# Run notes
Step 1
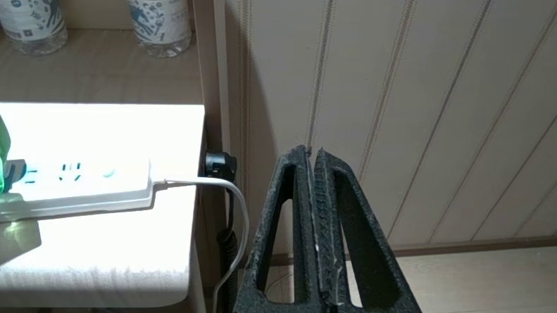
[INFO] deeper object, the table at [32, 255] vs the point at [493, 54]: point at [493, 54]
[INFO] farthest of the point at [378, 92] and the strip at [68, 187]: point at [378, 92]
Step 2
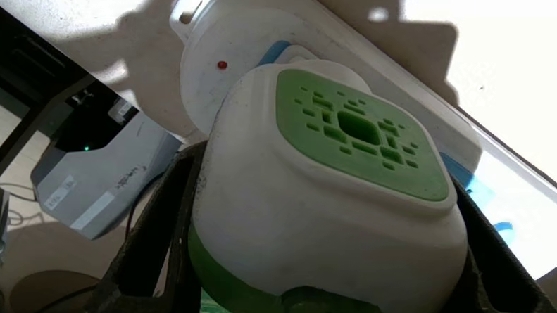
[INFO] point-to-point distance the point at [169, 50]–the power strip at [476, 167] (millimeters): 125
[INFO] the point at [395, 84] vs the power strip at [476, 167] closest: point at [395, 84]
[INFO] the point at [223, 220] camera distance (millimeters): 80
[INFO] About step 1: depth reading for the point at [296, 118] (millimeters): 810
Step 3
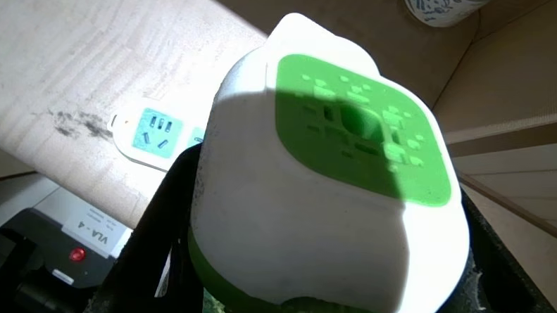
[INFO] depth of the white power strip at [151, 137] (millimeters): 368
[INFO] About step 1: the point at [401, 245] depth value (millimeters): 1188
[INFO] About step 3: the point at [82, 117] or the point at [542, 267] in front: point at [82, 117]
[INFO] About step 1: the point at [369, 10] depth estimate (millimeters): 657
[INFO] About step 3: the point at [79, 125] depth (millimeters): 390
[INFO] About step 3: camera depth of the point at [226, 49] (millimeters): 413
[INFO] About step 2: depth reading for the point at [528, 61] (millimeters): 169
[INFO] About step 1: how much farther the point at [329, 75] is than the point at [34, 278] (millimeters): 363
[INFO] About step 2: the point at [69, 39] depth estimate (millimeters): 172
